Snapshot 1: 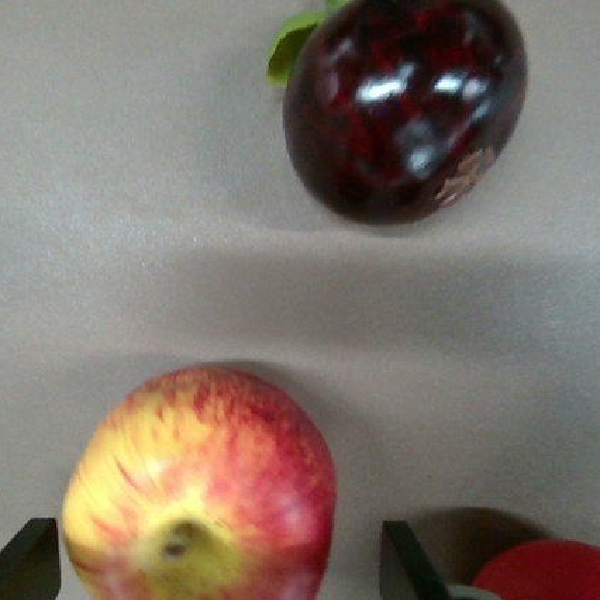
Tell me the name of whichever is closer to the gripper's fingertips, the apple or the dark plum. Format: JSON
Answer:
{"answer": "apple"}
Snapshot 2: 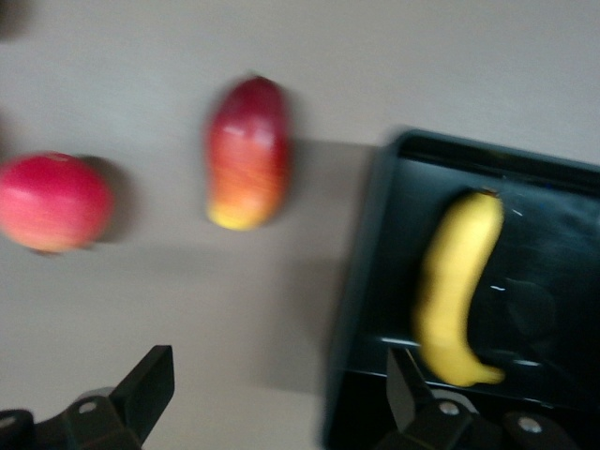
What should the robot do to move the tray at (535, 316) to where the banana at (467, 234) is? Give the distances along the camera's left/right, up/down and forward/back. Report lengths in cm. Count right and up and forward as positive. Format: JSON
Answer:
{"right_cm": -9.4, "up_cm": 8.2, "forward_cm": -5.9}
